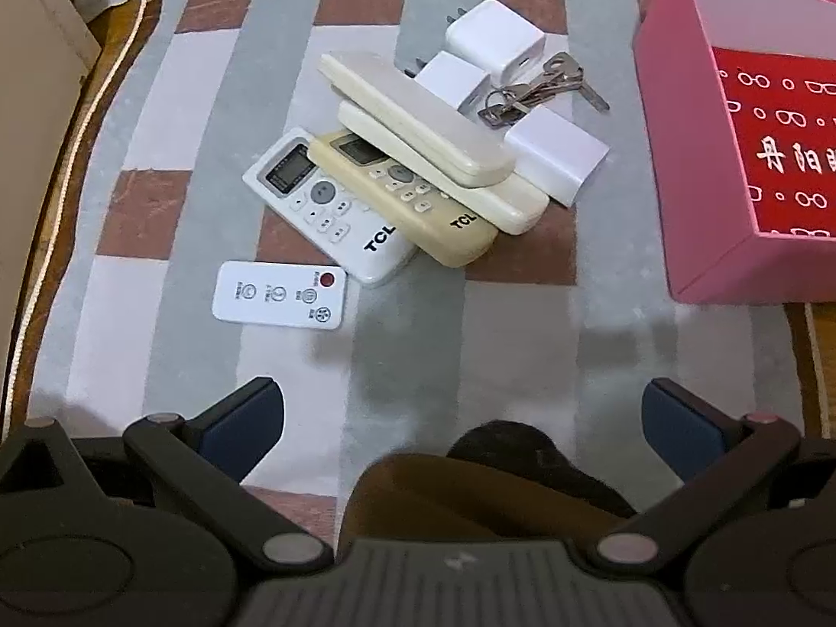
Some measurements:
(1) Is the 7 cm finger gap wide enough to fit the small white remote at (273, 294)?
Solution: yes
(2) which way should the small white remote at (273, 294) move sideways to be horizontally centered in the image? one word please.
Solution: right
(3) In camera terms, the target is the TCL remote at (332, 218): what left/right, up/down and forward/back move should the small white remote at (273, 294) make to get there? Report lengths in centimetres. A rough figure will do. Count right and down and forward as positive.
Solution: [+4, -5, +1]
